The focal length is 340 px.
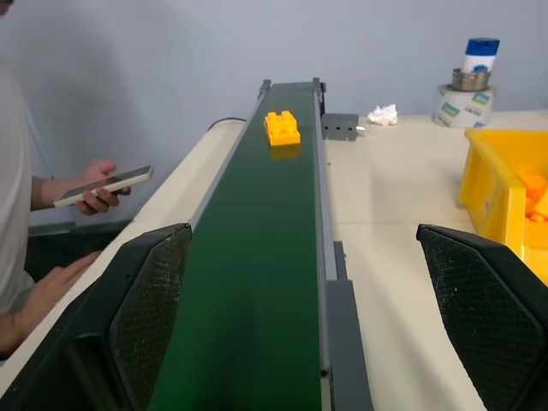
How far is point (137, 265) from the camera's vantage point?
0.07 metres

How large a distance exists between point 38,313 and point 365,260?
53.0 centimetres

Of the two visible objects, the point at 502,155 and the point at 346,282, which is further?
the point at 502,155

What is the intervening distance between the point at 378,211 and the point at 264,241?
193mm

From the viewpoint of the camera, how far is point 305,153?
330mm

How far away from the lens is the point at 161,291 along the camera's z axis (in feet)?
0.26

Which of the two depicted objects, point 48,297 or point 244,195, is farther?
point 48,297

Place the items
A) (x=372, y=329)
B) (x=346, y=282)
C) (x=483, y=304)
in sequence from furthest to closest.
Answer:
(x=372, y=329), (x=346, y=282), (x=483, y=304)

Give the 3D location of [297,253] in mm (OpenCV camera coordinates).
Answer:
(14, 27, 197)

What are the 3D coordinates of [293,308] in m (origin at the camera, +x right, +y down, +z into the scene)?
(0.009, 0.047, 0.160)

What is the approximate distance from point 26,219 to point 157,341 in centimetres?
71.6

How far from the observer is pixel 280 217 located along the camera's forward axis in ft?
0.77

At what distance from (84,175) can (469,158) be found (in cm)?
67.3

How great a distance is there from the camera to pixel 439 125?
0.59 metres

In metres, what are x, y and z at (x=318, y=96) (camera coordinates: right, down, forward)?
(0.074, -0.188, 0.570)

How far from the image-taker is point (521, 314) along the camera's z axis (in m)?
0.06

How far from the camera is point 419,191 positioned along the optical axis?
0.40 meters

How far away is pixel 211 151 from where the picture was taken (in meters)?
0.56

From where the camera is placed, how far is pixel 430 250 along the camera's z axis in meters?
0.10

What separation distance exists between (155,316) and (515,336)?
72 millimetres

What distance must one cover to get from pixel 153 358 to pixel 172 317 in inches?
0.52

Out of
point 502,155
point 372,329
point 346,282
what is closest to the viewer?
point 346,282

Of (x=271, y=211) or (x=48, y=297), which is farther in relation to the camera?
(x=48, y=297)
